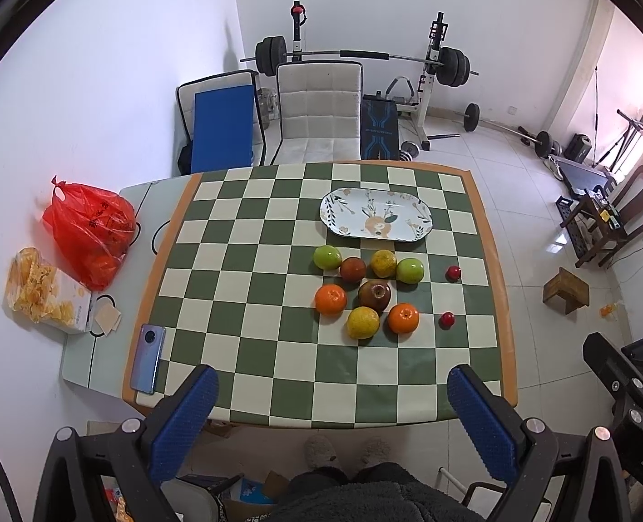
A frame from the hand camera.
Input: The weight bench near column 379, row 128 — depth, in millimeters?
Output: approx. 1792 mm
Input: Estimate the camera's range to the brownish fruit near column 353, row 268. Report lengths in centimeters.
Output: approx. 55.2 cm
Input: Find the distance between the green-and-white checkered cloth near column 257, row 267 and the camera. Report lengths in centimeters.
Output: approx. 61.9 cm
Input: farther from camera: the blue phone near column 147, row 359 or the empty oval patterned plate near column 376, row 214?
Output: the empty oval patterned plate
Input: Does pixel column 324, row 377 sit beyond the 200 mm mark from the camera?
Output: yes
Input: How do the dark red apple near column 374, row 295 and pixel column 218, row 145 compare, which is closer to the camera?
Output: the dark red apple near column 374, row 295
